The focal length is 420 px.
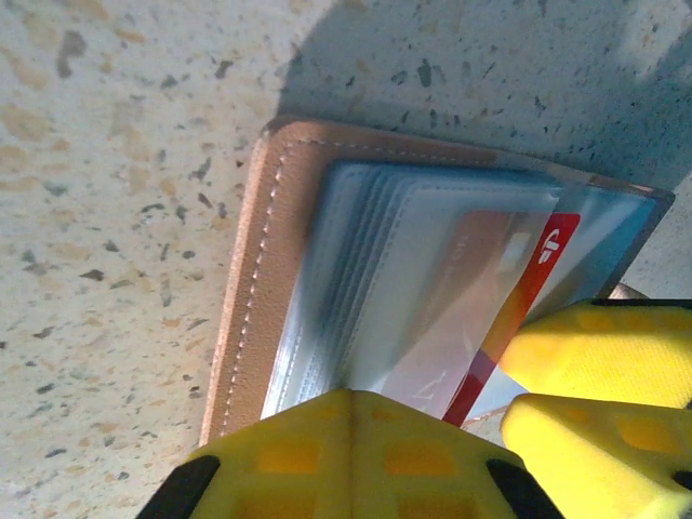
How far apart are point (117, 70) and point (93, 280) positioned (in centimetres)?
3.0

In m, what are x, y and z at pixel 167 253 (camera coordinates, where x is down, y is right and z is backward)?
(-0.001, -0.028, -0.065)

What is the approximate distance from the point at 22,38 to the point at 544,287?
5.12 inches

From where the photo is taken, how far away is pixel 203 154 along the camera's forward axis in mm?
60

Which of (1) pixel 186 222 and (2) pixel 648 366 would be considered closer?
(1) pixel 186 222

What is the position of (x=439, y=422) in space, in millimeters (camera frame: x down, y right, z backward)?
(29, 17, -74)

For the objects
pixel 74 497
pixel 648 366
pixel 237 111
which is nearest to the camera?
pixel 237 111

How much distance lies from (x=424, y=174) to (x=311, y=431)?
0.048 metres

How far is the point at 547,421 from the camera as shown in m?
0.102

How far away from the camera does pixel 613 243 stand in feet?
0.479

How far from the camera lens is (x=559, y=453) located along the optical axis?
0.100 metres

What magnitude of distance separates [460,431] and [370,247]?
0.115ft

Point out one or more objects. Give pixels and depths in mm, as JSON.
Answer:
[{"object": "credit card", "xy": [517, 298], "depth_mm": 119}, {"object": "bench", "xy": [108, 216], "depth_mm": 57}, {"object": "card holder", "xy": [254, 271], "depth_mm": 73}]

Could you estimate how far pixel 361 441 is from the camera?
0.222 ft

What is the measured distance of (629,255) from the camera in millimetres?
159

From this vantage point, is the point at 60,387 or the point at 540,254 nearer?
the point at 60,387

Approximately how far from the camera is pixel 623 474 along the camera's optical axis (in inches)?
3.43

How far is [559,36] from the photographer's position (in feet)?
0.298
